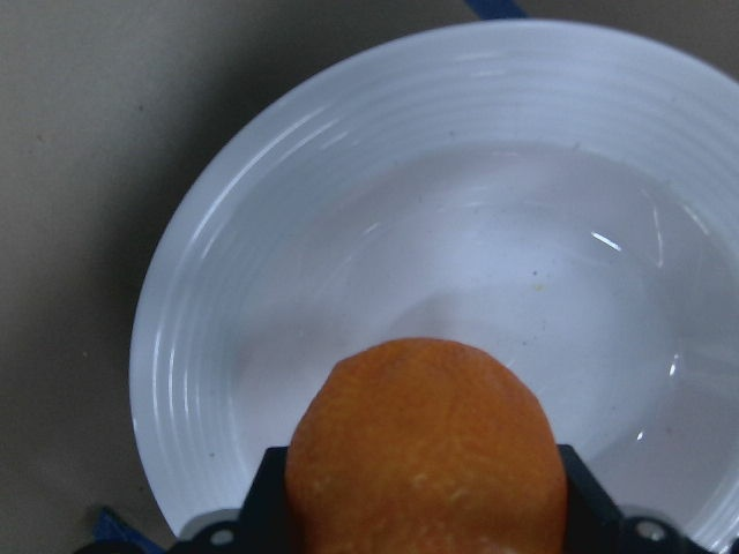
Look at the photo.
Question: Please tell me the depth of the surface at <20, 222> as seen from the camera. Answer in inches. Roughly is fine.
Answer: Approx. 7 inches.

Question: Now determine: the surface at <652, 112> or the surface at <196, 508>, which is farther from the camera?
Answer: The surface at <196, 508>.

Question: What's the length of the vector from the surface at <607, 384> to the surface at <200, 100>? Answer in inches. Roughly is fine.
Answer: Approx. 7 inches.

Question: need distance the surface at <20, 222> to the surface at <196, 508>
Answer in inches. Roughly is fine.
Answer: Approx. 5 inches.

